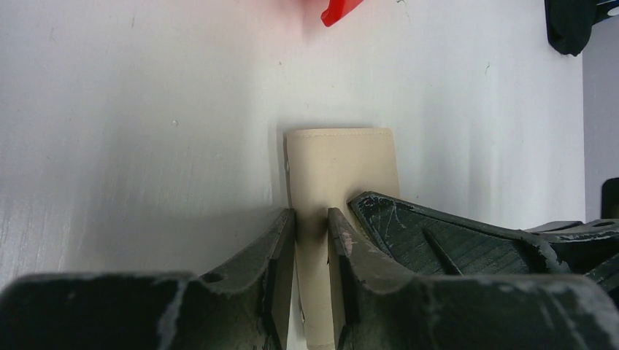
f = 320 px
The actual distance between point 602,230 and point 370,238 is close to 10.5 centimetres.
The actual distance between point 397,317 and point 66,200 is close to 10.9 centimetres.
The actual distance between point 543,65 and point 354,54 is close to 36.0 centimetres.
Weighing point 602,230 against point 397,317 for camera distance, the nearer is point 397,317.
